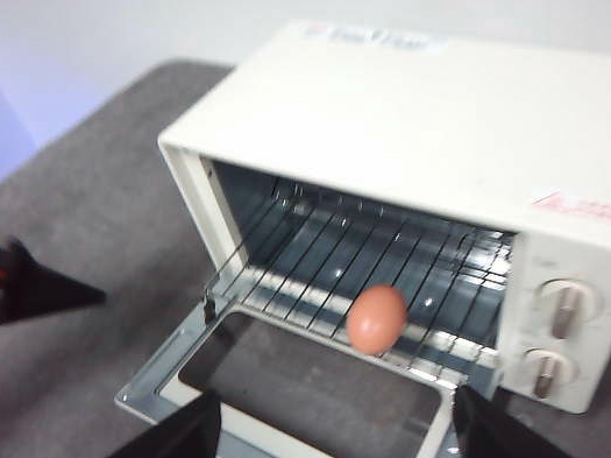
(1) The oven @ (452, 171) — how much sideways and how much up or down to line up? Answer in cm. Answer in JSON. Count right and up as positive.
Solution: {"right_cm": 7.5, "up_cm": 1.2}
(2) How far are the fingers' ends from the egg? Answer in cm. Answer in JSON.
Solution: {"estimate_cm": 29.0}
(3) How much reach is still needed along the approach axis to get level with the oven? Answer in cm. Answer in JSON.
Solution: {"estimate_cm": 24.1}
